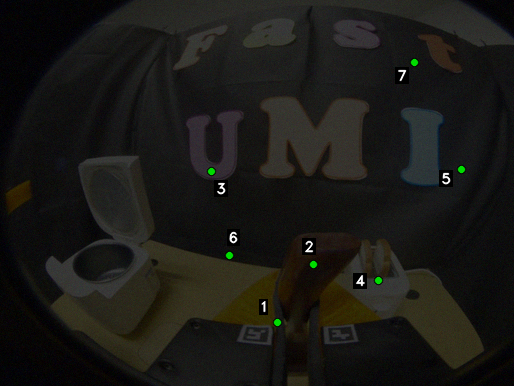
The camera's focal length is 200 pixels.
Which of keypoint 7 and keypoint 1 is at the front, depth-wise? keypoint 1
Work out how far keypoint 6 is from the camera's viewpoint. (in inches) 32.1 inches
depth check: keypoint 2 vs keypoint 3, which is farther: keypoint 3
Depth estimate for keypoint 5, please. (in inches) 15.1 inches
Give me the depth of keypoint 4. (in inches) 11.3 inches
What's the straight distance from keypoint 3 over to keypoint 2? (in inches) 28.8 inches
